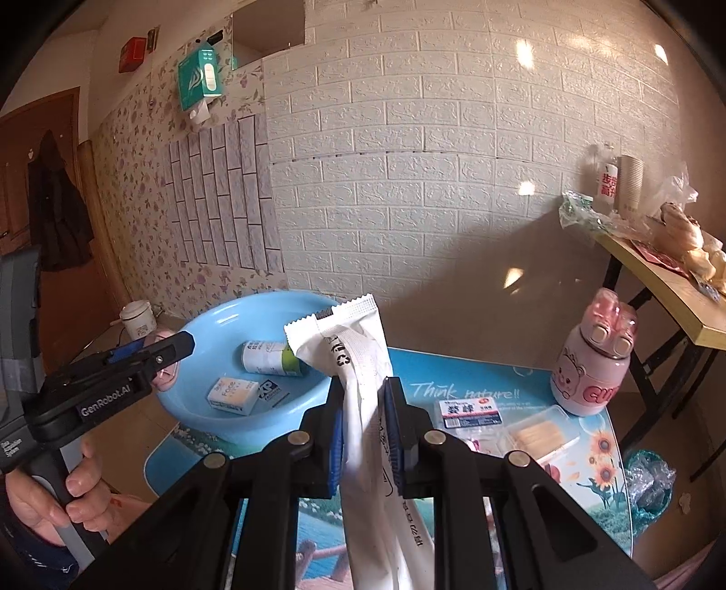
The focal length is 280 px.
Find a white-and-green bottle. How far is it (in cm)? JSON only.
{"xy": [272, 358], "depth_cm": 36.2}
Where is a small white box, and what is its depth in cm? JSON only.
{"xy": [231, 395], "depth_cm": 31.7}
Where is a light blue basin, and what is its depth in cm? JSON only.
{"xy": [204, 331], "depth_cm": 35.4}
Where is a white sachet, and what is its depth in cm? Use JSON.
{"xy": [358, 358], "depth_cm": 11.8}
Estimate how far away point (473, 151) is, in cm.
59.6
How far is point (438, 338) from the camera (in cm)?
93.7
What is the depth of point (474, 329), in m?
0.873
